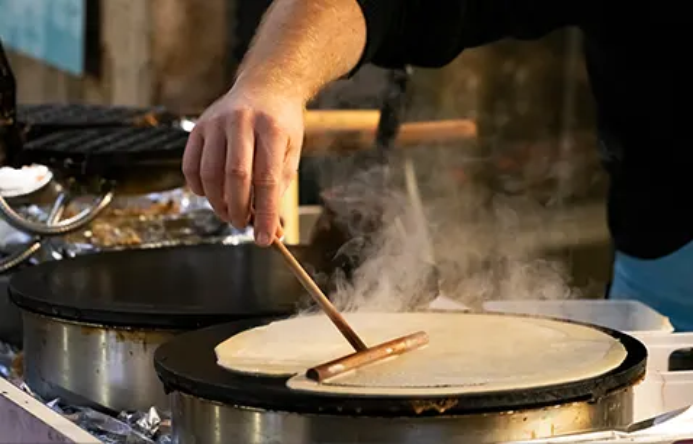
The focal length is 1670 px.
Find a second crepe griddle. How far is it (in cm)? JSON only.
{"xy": [163, 288], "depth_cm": 161.7}
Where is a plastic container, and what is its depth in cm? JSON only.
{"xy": [592, 312], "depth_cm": 168.6}
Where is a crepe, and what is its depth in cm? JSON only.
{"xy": [432, 363], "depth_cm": 134.1}
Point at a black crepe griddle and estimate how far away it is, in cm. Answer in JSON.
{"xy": [276, 396], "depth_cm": 124.5}
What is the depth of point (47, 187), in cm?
185.3
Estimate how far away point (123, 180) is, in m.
1.855
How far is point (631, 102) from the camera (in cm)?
194.8
